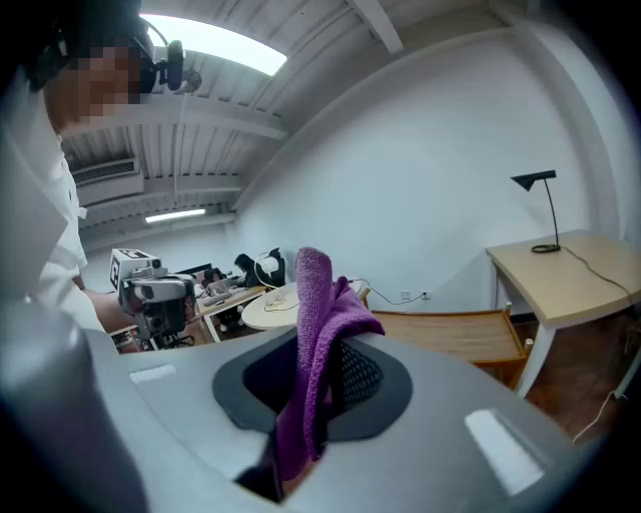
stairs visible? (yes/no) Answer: no
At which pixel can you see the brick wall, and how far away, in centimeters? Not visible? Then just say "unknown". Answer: unknown
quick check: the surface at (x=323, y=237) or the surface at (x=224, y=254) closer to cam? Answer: the surface at (x=323, y=237)
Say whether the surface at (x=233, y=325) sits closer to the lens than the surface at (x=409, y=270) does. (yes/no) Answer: no
